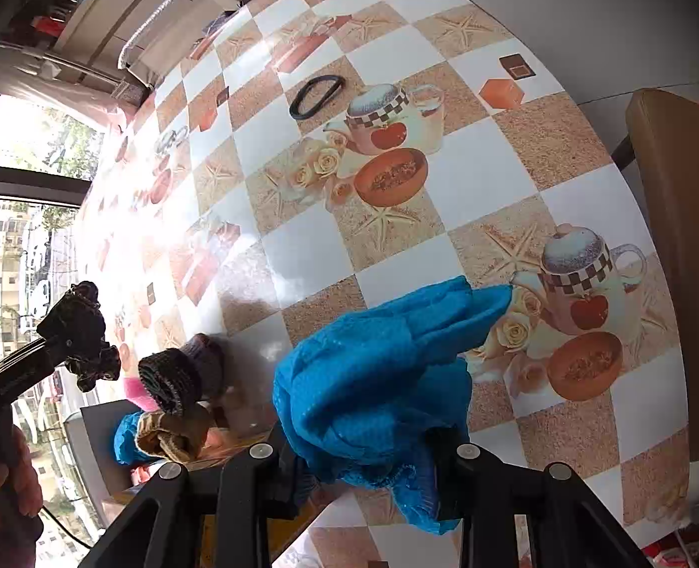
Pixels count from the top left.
- the point at column 585, row 125 distance from lens: 15.1 cm
- camera-to-point at column 294, row 193 distance: 24.9 cm
- lens-to-point at column 160, row 200 distance: 34.4 cm
- the point at column 347, row 537/the point at column 515, row 378 farther from lens: The point at column 347, row 537
- the point at column 142, row 254 vs the point at column 369, row 321 farther: The point at column 142, row 254
